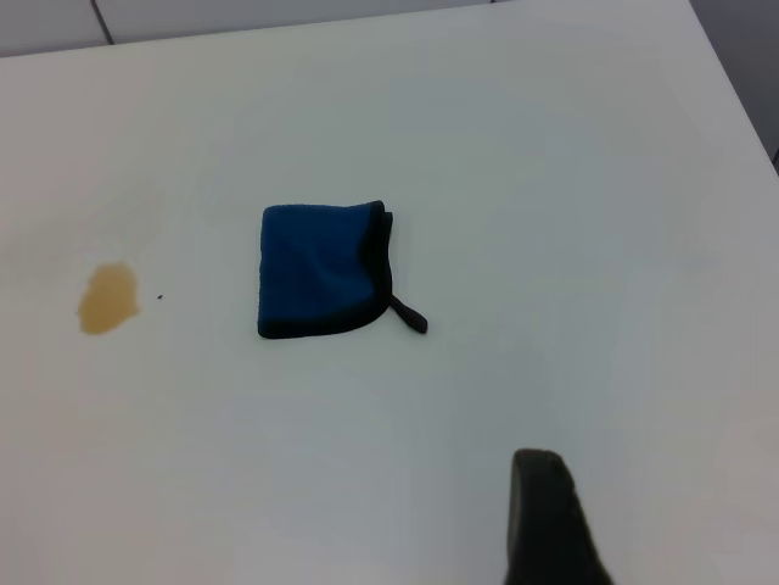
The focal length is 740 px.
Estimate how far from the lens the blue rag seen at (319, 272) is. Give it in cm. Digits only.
59.7
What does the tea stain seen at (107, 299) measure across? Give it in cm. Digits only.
4.6
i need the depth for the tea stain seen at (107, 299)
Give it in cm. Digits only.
60.5
